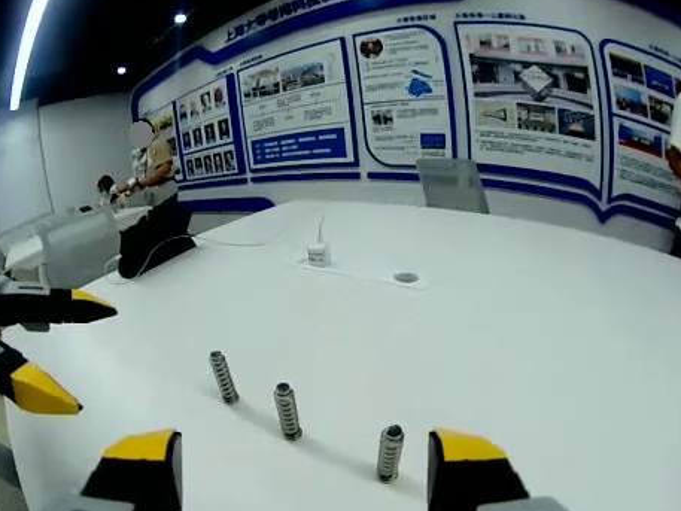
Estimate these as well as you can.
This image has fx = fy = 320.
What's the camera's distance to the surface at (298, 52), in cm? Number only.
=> 223
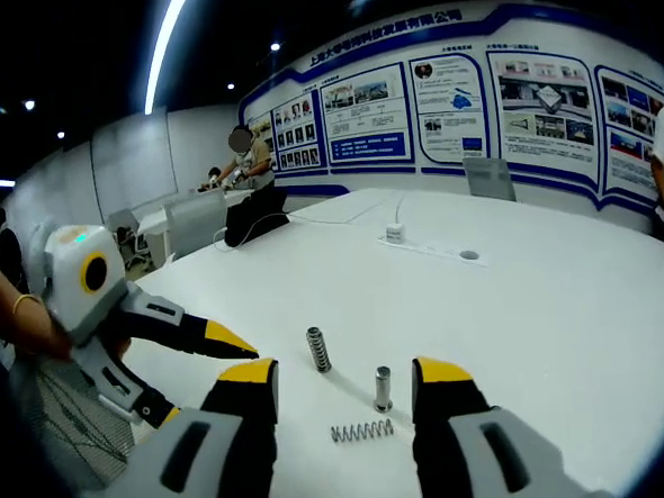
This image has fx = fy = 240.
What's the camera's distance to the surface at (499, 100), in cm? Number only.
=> 128
